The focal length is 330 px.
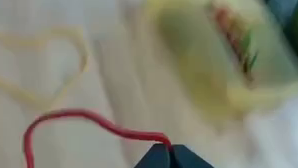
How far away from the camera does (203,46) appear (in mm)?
318

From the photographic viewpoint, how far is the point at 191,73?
1.093ft

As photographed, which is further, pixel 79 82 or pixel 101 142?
pixel 79 82

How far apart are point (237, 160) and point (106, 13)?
0.201m

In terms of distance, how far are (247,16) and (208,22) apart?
12.8 centimetres

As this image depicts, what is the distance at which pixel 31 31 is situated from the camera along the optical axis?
268 millimetres

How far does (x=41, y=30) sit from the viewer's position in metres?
0.275

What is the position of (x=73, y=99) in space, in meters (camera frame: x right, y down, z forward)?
(-0.059, 0.012, 0.255)

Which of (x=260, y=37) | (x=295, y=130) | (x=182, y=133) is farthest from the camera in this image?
(x=295, y=130)

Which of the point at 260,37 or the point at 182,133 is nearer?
the point at 182,133

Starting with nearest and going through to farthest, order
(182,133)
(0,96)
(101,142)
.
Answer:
(0,96) → (101,142) → (182,133)

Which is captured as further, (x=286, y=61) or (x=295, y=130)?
(x=295, y=130)

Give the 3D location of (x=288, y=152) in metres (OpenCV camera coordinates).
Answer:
(0.170, 0.084, 0.394)

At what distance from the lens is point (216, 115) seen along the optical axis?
1.104ft

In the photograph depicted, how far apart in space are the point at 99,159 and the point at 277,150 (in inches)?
9.37

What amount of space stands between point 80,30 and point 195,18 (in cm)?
11.2

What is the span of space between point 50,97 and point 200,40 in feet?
0.506

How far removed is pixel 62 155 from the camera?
0.734ft

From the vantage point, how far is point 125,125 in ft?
0.888

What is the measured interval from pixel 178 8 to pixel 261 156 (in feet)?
0.605

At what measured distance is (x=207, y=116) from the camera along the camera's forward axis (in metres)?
0.335

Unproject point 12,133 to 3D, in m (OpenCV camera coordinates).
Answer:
(-0.090, 0.033, 0.212)

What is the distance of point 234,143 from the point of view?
1.122 ft
